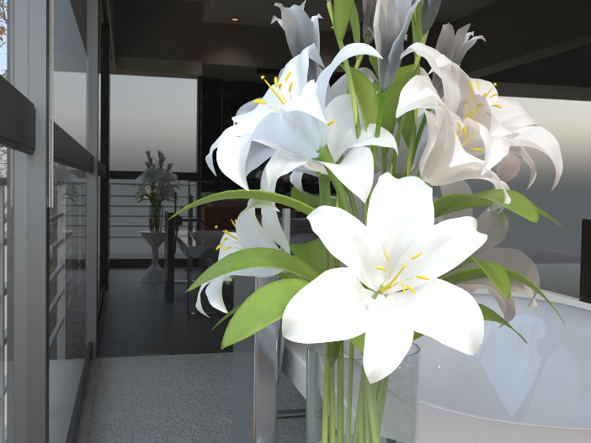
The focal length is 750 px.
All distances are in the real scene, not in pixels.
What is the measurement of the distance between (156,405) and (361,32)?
2.38 meters

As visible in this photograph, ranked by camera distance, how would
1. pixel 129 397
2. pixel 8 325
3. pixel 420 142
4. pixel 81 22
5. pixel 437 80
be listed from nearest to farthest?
pixel 437 80 < pixel 420 142 < pixel 8 325 < pixel 129 397 < pixel 81 22

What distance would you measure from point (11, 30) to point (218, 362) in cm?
226

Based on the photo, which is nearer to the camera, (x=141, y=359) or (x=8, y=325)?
(x=8, y=325)

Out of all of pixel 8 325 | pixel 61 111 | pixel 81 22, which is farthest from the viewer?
pixel 81 22

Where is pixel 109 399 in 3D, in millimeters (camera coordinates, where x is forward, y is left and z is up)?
(3281, 802, -773)

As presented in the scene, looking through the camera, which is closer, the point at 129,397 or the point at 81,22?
the point at 129,397

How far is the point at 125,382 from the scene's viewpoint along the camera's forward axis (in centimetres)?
358

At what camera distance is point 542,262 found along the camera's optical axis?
4630mm

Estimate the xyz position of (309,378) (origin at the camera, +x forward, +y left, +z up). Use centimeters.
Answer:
(90, -2, -19)

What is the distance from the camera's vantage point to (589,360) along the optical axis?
98.5 inches

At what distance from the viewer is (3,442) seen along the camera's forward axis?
1851 millimetres

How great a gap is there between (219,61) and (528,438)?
10.6 ft

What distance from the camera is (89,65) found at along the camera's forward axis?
4.68 meters

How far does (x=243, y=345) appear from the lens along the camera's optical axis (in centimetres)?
208

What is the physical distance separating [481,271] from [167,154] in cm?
336

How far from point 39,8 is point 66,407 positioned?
191cm

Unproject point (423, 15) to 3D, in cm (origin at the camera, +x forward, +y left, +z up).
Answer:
(85, -15, 24)

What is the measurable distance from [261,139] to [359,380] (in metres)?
0.30

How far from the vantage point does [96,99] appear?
394cm

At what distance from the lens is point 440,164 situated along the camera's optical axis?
78cm

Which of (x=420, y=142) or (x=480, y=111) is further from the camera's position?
(x=420, y=142)

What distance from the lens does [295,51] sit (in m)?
0.92
